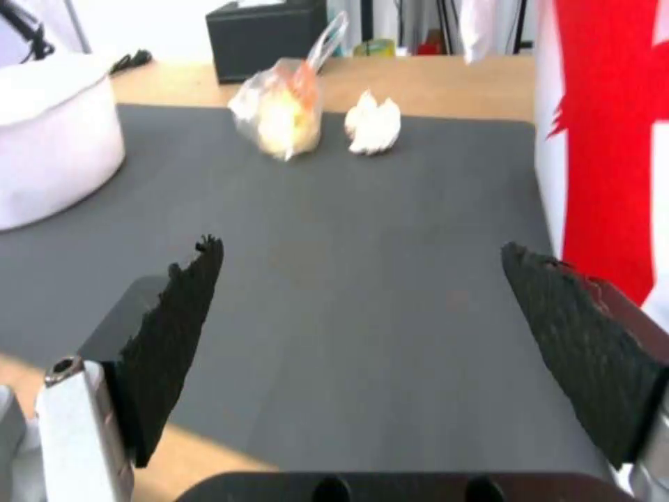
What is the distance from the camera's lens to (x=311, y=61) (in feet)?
1.466

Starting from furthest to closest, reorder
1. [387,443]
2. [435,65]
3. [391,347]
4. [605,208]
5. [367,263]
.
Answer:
[435,65] → [367,263] → [391,347] → [387,443] → [605,208]

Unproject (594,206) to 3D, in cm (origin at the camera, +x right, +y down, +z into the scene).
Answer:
(12.4, -1.6, 16.1)

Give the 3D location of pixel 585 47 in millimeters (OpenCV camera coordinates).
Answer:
(113, -70, 152)

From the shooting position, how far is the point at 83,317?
0.277 meters

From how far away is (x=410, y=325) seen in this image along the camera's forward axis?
24.5 centimetres

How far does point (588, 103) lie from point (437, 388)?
140 mm

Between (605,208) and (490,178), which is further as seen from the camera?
(490,178)

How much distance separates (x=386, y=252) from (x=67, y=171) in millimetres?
363

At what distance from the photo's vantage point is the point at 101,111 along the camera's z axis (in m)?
0.406

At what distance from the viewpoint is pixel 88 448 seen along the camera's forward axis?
58mm

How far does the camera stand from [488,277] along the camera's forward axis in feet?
0.883

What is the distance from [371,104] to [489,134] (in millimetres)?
155

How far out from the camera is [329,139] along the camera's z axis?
447 mm

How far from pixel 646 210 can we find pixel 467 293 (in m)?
0.133

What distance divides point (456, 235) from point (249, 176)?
23.8cm

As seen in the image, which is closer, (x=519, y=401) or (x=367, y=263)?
(x=519, y=401)

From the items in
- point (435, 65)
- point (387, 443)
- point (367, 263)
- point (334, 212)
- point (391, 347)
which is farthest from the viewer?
point (435, 65)

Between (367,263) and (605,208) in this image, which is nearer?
(605,208)

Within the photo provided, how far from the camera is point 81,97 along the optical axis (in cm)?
37.5

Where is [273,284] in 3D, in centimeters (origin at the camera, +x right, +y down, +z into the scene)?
(-5.2, 2.1, 28.4)

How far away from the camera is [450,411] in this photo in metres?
0.202

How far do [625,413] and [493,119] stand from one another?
1.431 ft
